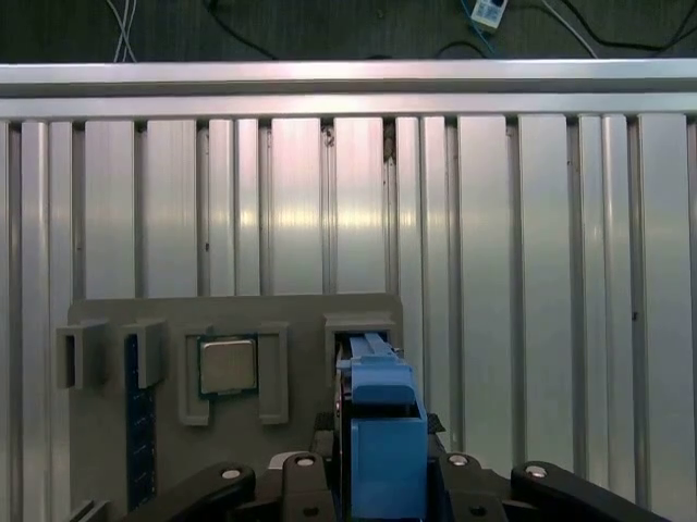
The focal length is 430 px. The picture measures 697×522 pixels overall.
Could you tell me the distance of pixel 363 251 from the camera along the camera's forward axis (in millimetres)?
277

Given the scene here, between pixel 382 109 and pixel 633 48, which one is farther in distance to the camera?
pixel 633 48

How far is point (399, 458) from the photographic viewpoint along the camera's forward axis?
0.119 metres

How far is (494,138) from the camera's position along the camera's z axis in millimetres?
279

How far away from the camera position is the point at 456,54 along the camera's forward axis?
44.57 inches

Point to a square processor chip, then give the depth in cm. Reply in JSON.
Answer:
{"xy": [227, 365], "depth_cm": 25.8}

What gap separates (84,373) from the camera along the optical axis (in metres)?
0.245

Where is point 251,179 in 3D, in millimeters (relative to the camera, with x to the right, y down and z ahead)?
(-61, -55, 277)

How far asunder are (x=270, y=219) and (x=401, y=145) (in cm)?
9.7

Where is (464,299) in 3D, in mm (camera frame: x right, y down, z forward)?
(76, 22, 277)

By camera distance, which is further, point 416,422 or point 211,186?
point 211,186

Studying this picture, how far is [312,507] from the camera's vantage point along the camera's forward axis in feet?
0.299

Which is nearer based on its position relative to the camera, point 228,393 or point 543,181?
point 228,393

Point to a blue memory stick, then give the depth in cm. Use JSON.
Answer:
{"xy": [137, 425], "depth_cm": 24.6}

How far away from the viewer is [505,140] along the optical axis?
280 mm

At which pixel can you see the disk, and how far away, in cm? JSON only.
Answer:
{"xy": [382, 425], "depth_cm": 12.1}

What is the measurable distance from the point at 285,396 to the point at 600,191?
24.0cm

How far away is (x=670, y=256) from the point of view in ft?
0.919

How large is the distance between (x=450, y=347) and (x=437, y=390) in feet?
0.095

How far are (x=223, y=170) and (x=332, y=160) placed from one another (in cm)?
7.0
